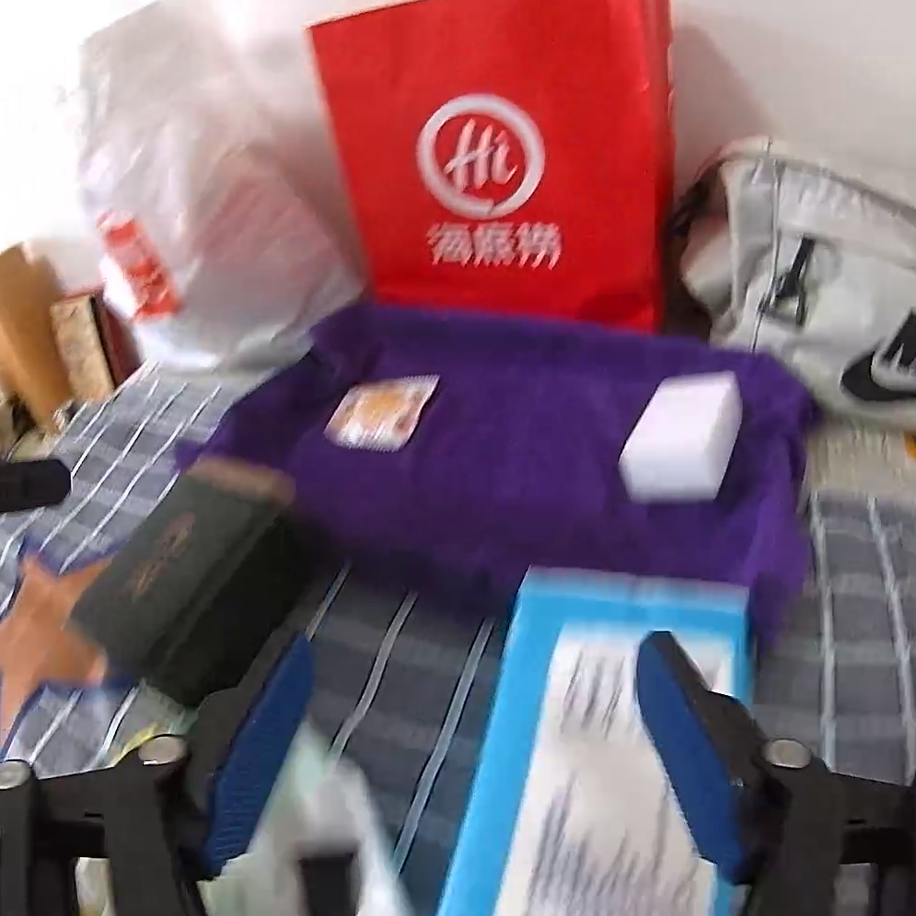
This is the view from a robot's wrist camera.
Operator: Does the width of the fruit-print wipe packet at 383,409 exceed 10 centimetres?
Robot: No.
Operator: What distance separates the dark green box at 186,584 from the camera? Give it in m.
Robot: 0.228 metres.
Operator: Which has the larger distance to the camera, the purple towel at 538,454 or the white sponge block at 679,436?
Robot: The purple towel.
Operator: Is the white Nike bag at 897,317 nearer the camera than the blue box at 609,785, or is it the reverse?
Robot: The blue box.
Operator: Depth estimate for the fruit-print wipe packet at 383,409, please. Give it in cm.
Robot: 38.3 centimetres.
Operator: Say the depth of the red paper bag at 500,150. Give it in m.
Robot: 0.314 metres.
